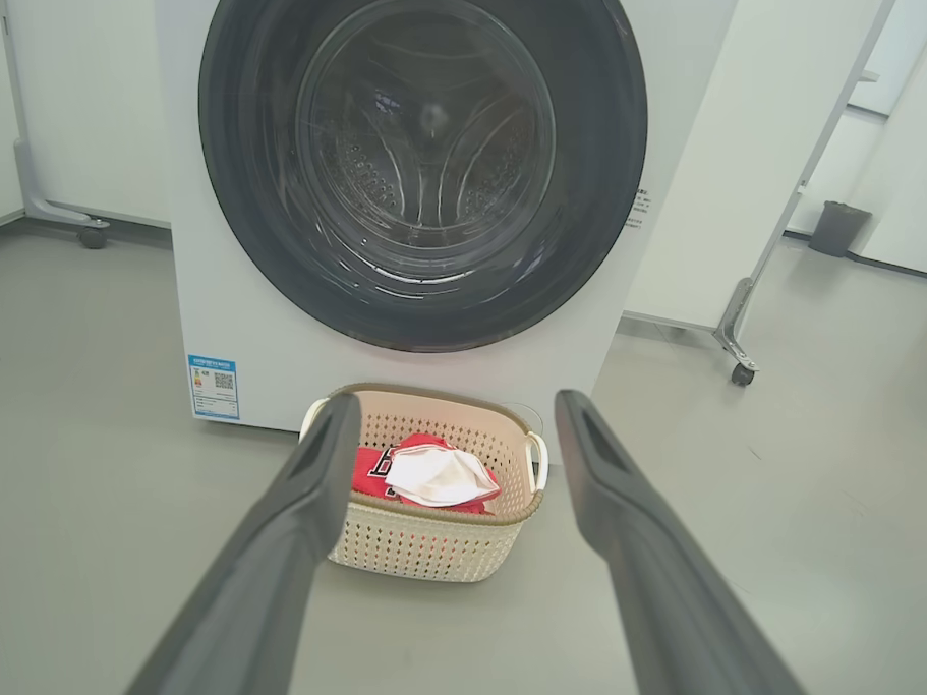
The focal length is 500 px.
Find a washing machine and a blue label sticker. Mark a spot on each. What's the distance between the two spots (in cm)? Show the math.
Washing machine: at (428, 111), depth ≈ 54.7 cm
Blue label sticker: at (216, 401), depth ≈ 69.6 cm
Offset across the image ≈ 45.4 cm
Depth offset = 69.6 - 54.7 = 14.9 cm
Total distance = √(offset across the image² + depth offset²) = √(45.4² + 14.9²) = 47.8 cm
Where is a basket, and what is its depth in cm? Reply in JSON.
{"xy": [405, 540], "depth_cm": 51.8}
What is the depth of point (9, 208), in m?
1.049
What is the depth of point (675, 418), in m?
1.032
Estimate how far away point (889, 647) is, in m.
0.641
